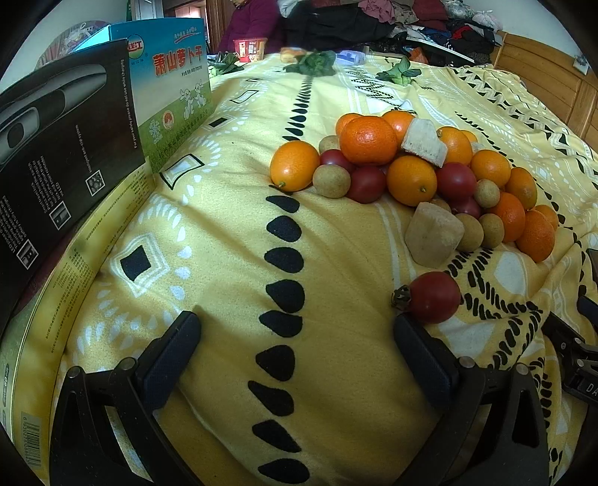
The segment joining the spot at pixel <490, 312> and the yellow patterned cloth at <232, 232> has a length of 15.2 centimetres.
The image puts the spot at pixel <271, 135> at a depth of 19.8 centimetres.
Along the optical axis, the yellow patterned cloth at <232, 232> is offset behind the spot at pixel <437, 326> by 2.4 centimetres.
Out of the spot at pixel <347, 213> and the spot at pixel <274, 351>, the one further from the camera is the spot at pixel <347, 213>.
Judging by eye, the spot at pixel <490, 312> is 9.3 centimetres from the camera.
